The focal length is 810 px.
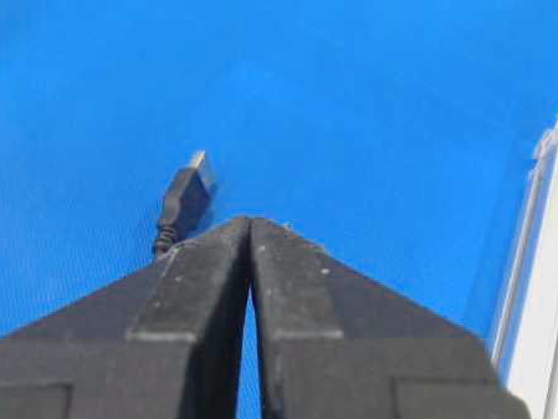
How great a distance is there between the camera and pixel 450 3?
40.4 centimetres

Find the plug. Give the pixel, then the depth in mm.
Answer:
(187, 193), 270 mm

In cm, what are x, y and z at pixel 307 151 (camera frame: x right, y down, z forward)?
(1.1, -2.3, 32.0)

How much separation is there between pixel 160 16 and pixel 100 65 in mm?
43

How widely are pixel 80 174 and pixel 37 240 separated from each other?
32 millimetres

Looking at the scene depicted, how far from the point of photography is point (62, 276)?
0.259 m

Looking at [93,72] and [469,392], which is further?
[93,72]

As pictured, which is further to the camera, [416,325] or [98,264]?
[98,264]

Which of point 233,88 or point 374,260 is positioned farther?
point 233,88

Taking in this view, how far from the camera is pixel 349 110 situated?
1.118 ft

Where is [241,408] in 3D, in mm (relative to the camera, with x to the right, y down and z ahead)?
(-11, 60, 244)

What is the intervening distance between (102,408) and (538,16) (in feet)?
1.265

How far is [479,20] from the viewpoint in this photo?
40.1 cm

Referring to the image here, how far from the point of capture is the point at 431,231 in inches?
12.12

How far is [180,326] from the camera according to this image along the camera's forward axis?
0.087 meters

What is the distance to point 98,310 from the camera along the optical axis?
0.302 ft

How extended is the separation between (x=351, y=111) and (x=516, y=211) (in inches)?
3.10

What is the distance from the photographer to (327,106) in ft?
1.114
